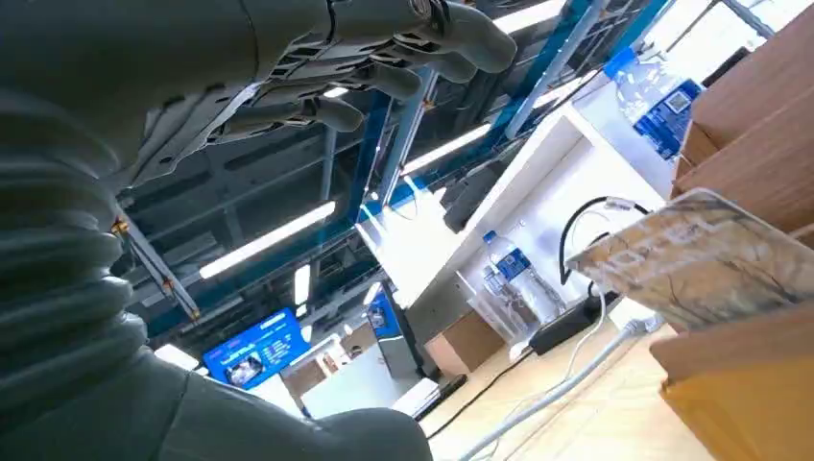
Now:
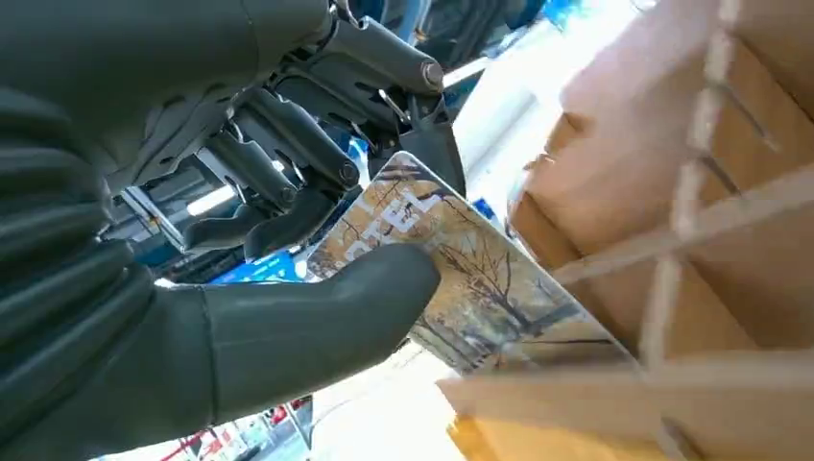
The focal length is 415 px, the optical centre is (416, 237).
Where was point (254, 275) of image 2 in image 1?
[261, 339]
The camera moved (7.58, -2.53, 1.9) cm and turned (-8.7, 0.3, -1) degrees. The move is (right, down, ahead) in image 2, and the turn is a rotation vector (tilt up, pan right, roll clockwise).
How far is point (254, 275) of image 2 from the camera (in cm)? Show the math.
Match in image 1: (261, 339)
Lens distortion: small
Without the rotation = (261, 339) rotated by (8.7, -0.3, 1) degrees = (261, 272)
Parallax in x = 261 - 254 = 7 px, too small to triangulate
Depth by eye: about 512.0 cm
